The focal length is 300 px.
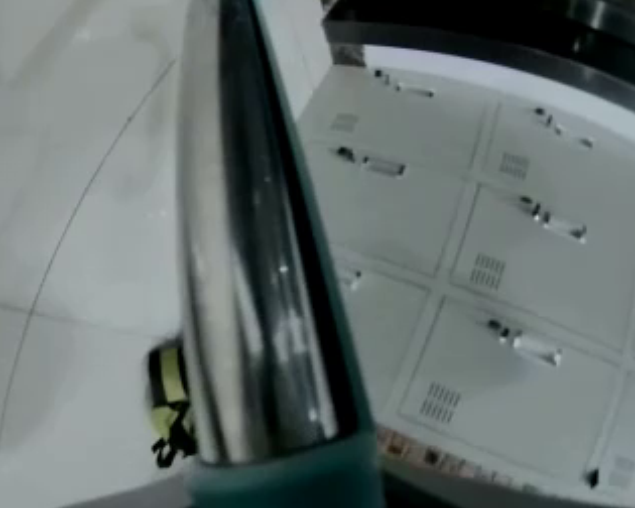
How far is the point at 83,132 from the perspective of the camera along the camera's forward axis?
0.37 m

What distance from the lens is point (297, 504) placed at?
0.05m

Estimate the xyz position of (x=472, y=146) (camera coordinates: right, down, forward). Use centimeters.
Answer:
(37.1, -27.1, 69.4)

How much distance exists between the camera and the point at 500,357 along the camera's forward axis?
50.9 centimetres

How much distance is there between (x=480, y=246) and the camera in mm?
600

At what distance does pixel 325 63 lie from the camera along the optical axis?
88.0 cm

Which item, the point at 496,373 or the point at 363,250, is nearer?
the point at 496,373

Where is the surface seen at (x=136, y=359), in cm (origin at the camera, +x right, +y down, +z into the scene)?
(-37.5, 20.6, 54.2)

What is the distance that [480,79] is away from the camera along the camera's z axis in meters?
0.74

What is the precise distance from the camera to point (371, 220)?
678 millimetres

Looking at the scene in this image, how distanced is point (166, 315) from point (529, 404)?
2.486ft

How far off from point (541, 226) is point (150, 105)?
0.78 metres

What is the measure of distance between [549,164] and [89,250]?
95.8cm

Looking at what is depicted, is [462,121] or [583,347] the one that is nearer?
[583,347]

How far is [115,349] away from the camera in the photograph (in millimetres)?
494

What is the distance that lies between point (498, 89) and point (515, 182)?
309mm
